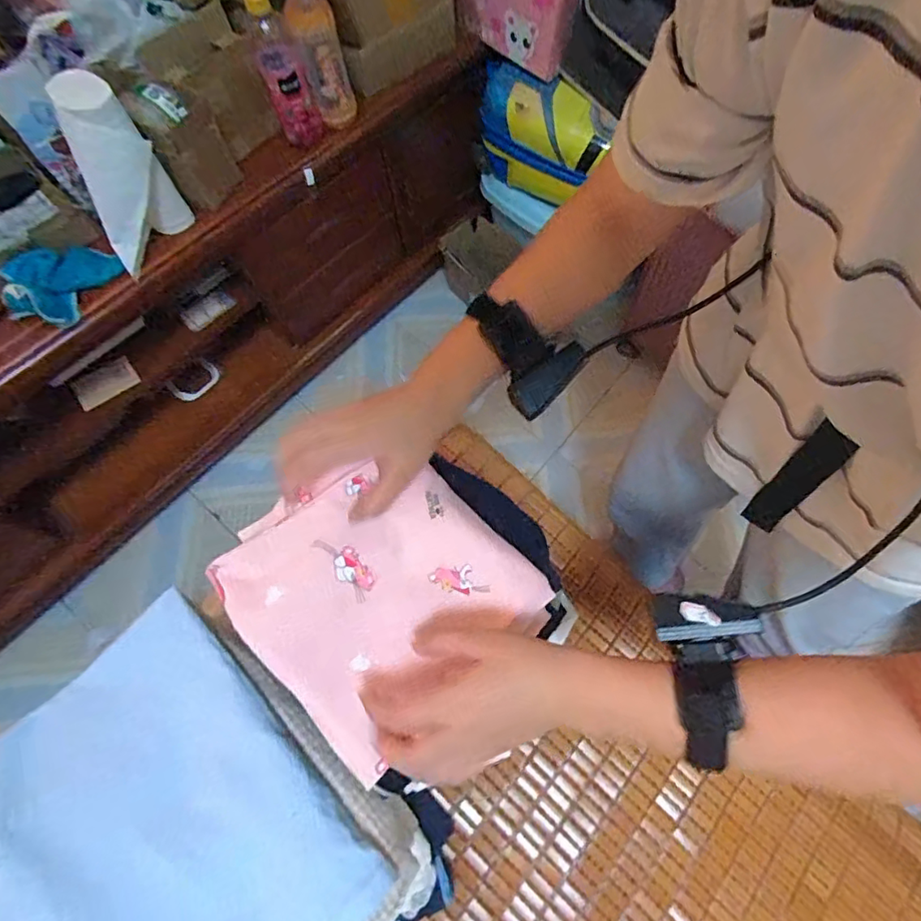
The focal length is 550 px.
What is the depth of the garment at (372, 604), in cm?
43.6
